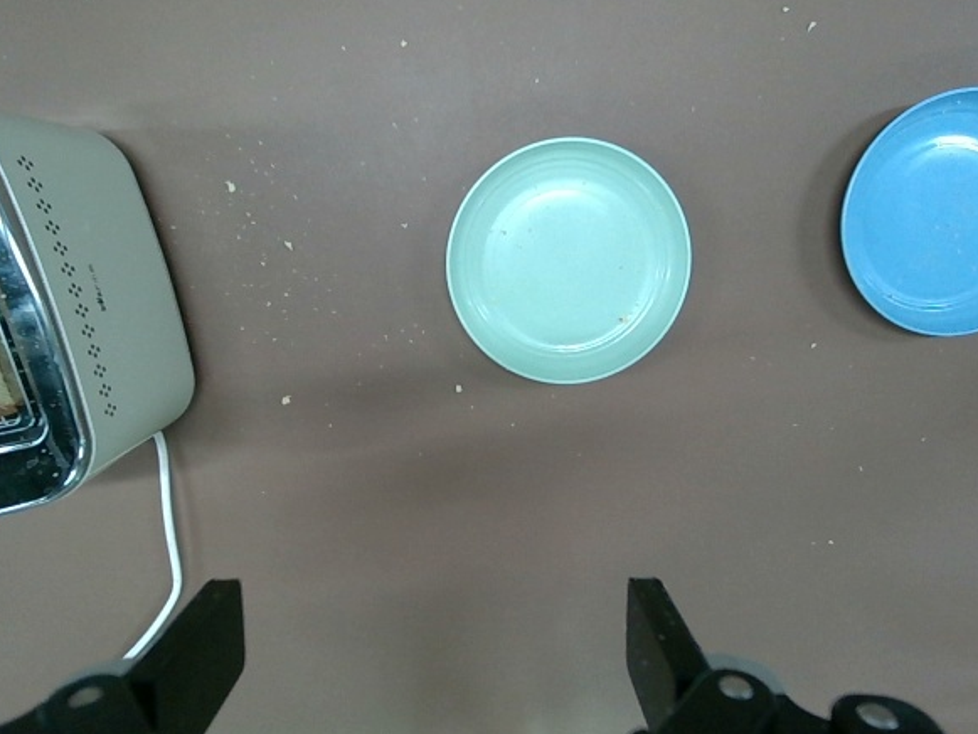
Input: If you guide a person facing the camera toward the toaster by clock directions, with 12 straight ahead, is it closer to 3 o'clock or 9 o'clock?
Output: 3 o'clock
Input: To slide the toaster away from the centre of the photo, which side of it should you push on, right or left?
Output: right
